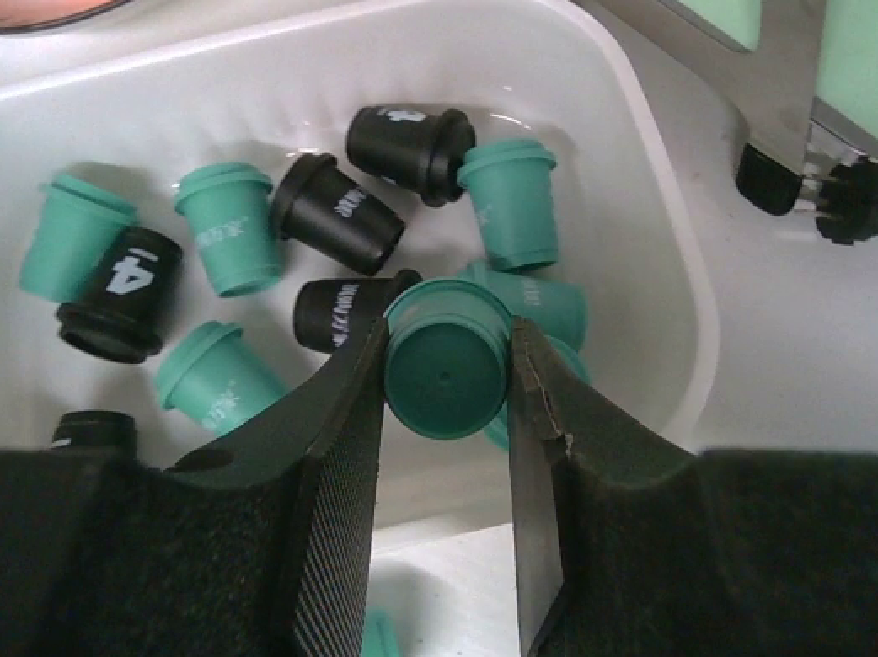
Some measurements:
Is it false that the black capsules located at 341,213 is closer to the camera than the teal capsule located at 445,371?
Yes

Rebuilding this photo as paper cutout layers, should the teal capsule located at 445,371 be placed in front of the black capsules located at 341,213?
Yes

